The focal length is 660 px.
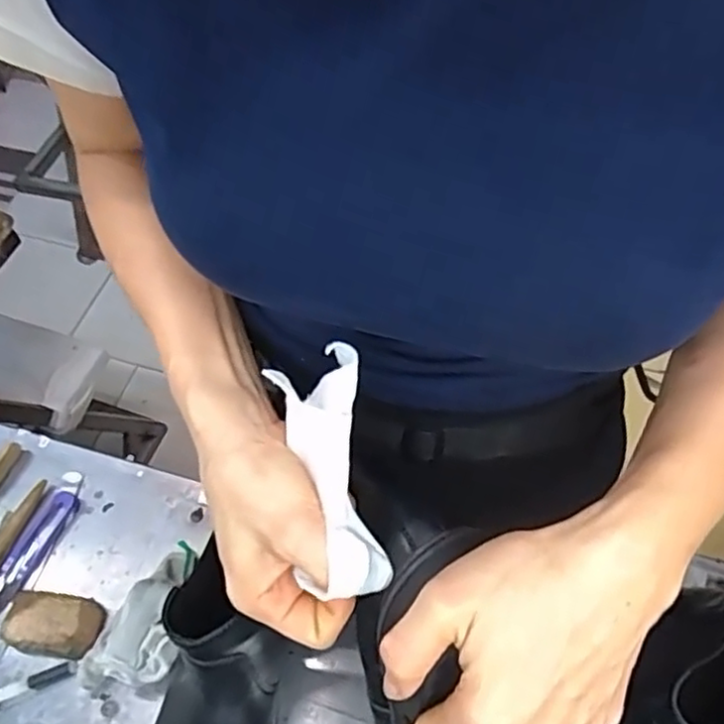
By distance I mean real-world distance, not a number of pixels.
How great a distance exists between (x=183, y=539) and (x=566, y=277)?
44.9 centimetres

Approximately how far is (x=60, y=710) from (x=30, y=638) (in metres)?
0.060

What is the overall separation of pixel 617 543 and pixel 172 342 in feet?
0.745

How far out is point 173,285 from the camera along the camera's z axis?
1.163 feet

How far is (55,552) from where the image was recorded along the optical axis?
22.51 inches

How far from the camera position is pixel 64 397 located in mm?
1143

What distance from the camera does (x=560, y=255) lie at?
231mm

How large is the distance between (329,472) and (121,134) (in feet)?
0.757

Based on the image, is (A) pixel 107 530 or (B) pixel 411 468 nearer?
(B) pixel 411 468

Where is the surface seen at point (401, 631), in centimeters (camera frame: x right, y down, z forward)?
(1.6, 10.8, 26.5)

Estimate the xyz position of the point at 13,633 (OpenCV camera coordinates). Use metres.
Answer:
(-0.276, 0.215, 0.525)

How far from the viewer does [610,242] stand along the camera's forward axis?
22.2 cm

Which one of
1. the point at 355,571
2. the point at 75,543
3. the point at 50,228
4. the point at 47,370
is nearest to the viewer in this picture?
the point at 355,571

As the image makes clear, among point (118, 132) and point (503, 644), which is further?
point (118, 132)

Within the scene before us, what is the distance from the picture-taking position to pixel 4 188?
209.7 cm

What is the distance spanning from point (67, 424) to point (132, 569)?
65.4 cm

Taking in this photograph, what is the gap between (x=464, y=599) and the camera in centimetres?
25.6

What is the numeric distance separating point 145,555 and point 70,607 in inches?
2.65

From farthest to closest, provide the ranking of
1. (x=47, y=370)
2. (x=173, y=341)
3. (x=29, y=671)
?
(x=47, y=370), (x=29, y=671), (x=173, y=341)

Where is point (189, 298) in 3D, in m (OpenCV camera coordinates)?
(-0.091, -0.034, 0.352)

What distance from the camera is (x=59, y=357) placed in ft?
3.892

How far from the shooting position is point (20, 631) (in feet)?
1.725

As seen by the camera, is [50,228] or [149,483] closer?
[149,483]
